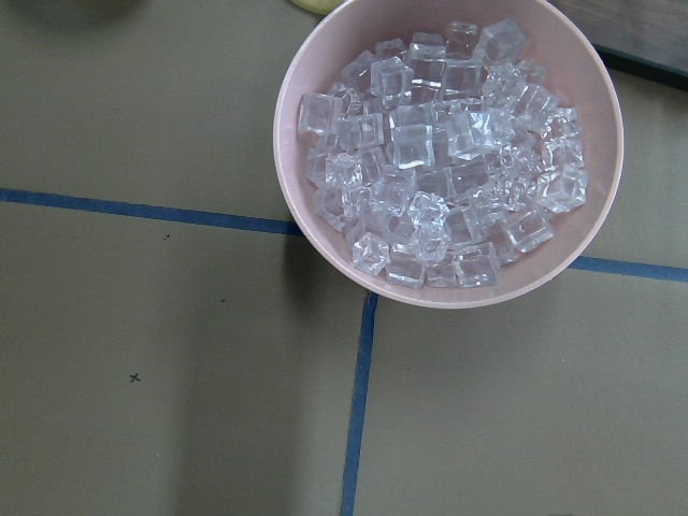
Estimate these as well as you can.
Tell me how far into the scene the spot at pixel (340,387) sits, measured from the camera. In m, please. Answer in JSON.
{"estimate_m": 0.365}
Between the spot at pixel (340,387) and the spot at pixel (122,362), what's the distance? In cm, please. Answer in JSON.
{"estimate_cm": 16.3}
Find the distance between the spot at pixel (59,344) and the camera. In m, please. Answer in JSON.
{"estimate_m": 0.370}
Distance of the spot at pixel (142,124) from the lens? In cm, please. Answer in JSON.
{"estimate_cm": 38.6}
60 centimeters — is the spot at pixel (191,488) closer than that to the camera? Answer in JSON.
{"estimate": true}
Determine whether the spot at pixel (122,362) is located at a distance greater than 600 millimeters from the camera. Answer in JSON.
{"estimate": false}
